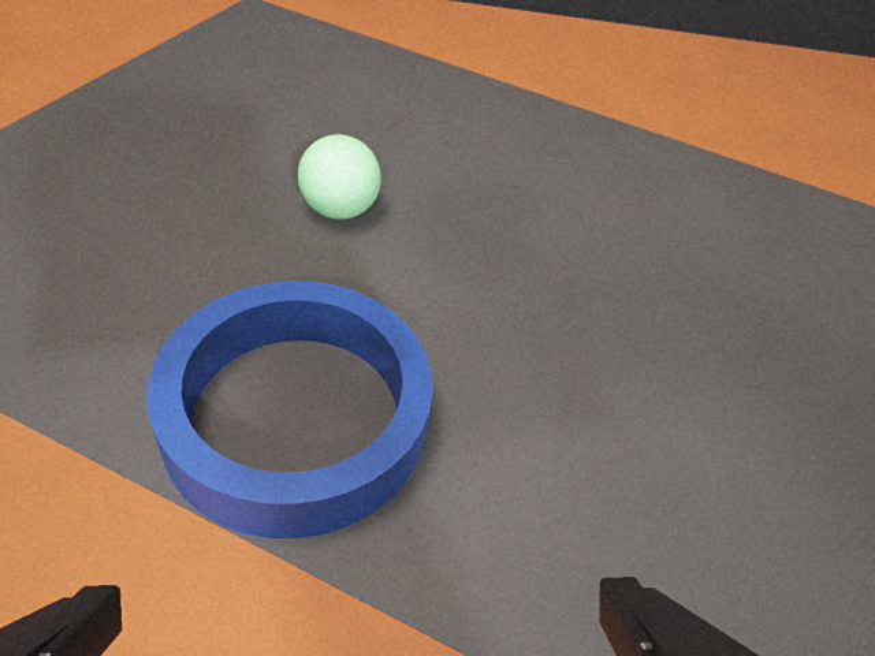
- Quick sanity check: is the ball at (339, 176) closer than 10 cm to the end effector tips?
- nope
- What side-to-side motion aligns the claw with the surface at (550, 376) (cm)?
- right 6.3 cm
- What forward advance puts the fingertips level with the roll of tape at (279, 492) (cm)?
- 10.4 cm
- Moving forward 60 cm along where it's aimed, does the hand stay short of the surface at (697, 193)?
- nope
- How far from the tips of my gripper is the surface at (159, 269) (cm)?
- 23.4 cm
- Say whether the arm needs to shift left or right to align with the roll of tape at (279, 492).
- left
